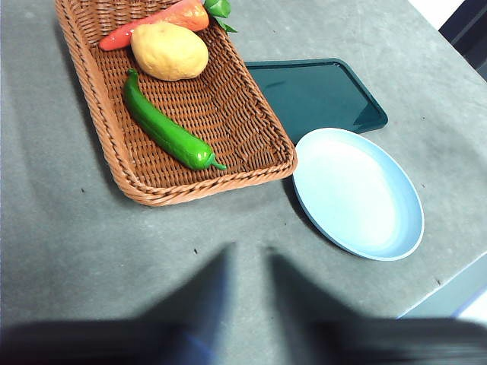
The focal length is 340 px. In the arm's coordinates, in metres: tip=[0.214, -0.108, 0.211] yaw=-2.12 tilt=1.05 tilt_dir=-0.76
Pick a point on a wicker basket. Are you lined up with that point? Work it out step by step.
Wicker basket: pixel (113, 148)
Going straight down, the gripper lands at: (165, 358)
Offset right in the image: about -0.076 m
Offset up in the image: about 0.143 m
Image right, in the arm's axes = (cos(yaw), sin(yaw)) = (cos(-2.12), sin(-2.12)) = (-0.522, -0.853)
Image up, in the arm's axes = (-sin(yaw), cos(yaw)) = (0.853, -0.522)
Move = offset right * image right + offset up * image up = -0.076 * (-0.522, -0.853) + 0.143 * (0.853, -0.522) = (0.162, -0.010) m
Goal = tip + move = (0.214, -0.108) + (0.162, -0.010) = (0.376, -0.118) m
Distance to move = sqrt(0.162^2 + (-0.010)^2) = 0.162 m
Lined up (within 0.02 m)? 0.162 >= 0.02, so no
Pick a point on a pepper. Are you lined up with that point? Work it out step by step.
Pepper: pixel (163, 131)
Going straight down, the gripper lands at: (165, 358)
Offset right in the image: about -0.040 m
Offset up in the image: about 0.203 m
Image right, in the arm's axes = (cos(yaw), sin(yaw)) = (cos(-2.12), sin(-2.12)) = (-0.522, -0.853)
Image up, in the arm's axes = (-sin(yaw), cos(yaw)) = (0.853, -0.522)
Move = offset right * image right + offset up * image up = -0.040 * (-0.522, -0.853) + 0.203 * (0.853, -0.522) = (0.194, -0.072) m
Goal = tip + move = (0.214, -0.108) + (0.194, -0.072) = (0.408, -0.180) m
Distance to move = sqrt(0.194^2 + (-0.072)^2) = 0.207 m
Lined up (within 0.02 m)? 0.207 >= 0.02, so no
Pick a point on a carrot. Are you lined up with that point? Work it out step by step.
Carrot: pixel (179, 14)
Going straight down, the gripper lands at: (165, 358)
Offset right in the image: about -0.050 m (measured parallel to the ground, though from here the point appears right of the landing spot)
Offset up in the image: about 0.363 m
Image right, in the arm's axes = (cos(yaw), sin(yaw)) = (cos(-2.12), sin(-2.12)) = (-0.522, -0.853)
Image up, in the arm's axes = (-sin(yaw), cos(yaw)) = (0.853, -0.522)
Move = offset right * image right + offset up * image up = -0.050 * (-0.522, -0.853) + 0.363 * (0.853, -0.522) = (0.336, -0.147) m
Goal = tip + move = (0.214, -0.108) + (0.336, -0.147) = (0.550, -0.255) m
Distance to move = sqrt(0.336^2 + (-0.147)^2) = 0.367 m
Lined up (within 0.02 m)? 0.367 >= 0.02, so no
